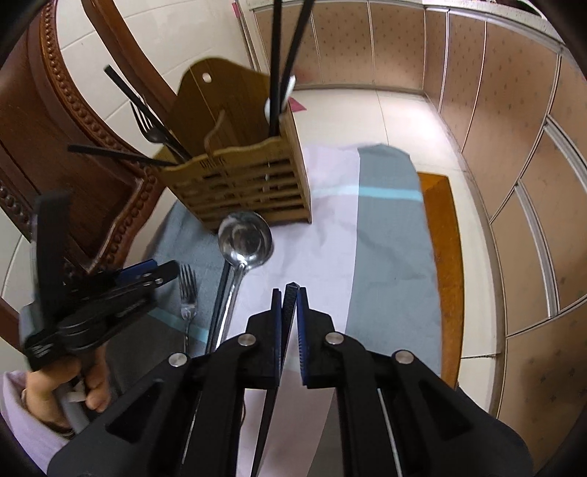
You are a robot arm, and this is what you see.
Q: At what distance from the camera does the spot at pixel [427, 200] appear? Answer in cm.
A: Somewhere near 27.7 cm.
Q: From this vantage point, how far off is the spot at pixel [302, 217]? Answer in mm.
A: Approximately 282 mm.
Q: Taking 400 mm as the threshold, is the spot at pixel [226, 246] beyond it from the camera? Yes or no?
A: No.
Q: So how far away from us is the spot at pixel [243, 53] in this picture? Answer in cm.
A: I'd estimate 100.9 cm.
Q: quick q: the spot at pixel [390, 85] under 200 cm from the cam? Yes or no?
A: Yes.
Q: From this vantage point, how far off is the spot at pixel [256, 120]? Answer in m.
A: Depth: 0.227 m.
